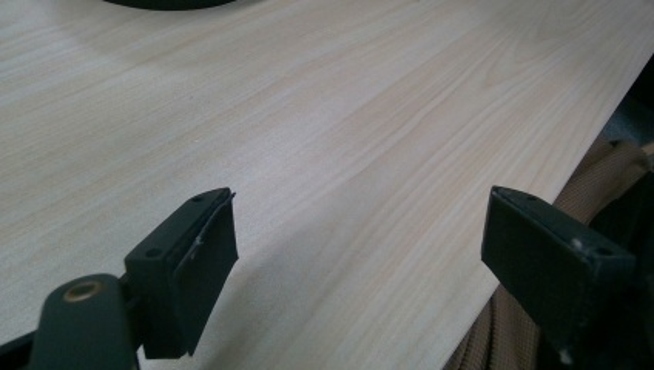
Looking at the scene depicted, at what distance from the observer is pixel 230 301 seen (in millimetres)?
124

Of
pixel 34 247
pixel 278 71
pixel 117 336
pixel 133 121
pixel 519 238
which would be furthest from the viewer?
pixel 278 71

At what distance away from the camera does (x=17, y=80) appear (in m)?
0.144

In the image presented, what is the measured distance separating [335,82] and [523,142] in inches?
4.54

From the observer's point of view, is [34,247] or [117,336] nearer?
[117,336]

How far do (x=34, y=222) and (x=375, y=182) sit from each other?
0.137 metres

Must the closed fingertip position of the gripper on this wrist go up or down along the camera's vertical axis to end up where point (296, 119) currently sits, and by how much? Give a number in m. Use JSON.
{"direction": "up", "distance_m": 0.039}

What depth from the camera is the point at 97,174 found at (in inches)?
5.25

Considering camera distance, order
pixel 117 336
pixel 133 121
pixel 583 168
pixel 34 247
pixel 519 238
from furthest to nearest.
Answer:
pixel 583 168, pixel 133 121, pixel 34 247, pixel 519 238, pixel 117 336

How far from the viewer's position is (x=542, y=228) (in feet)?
0.237

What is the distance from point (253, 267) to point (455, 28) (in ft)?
0.684

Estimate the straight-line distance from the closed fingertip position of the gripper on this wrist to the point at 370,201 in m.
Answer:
0.044

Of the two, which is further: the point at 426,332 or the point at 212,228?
the point at 426,332

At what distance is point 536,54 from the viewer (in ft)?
0.777

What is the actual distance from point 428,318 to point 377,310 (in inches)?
0.87

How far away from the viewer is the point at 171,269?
65 millimetres

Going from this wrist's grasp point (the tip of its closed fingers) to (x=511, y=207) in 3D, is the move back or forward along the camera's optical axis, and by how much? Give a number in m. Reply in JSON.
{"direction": "back", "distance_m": 0.030}

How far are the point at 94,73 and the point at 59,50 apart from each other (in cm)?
2.1

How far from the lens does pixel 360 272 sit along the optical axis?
0.139 m

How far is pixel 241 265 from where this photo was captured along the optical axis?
13.0 cm

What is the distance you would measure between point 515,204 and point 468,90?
0.143 m

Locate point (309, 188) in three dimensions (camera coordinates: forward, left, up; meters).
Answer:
(0.151, 0.007, -0.002)

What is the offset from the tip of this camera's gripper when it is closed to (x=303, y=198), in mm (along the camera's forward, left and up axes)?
(36, 21, 1)

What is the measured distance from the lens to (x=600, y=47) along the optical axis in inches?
10.25

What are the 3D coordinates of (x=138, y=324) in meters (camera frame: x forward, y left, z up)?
(0.066, 0.037, -0.028)

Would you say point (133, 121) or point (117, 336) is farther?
point (133, 121)

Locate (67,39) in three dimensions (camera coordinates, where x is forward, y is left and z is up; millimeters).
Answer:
(158, 124, 69)
